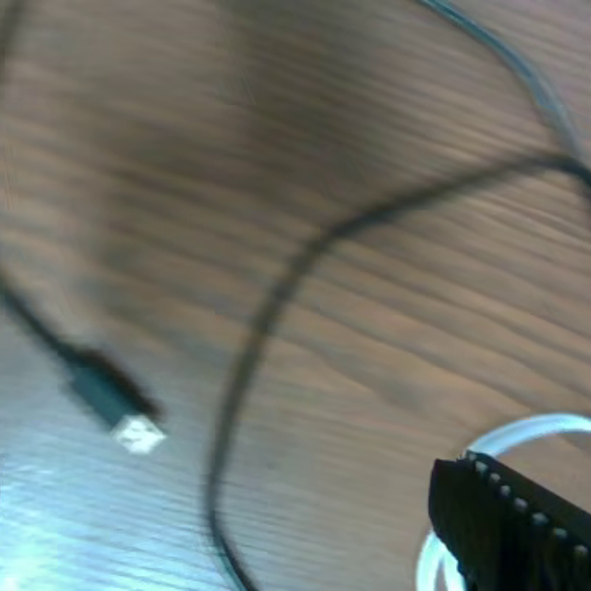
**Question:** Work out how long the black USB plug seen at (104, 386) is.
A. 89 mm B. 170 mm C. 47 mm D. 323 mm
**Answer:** C.

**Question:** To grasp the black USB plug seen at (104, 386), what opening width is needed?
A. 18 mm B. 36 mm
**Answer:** A.

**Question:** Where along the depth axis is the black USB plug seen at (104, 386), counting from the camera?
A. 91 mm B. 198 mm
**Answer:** B.

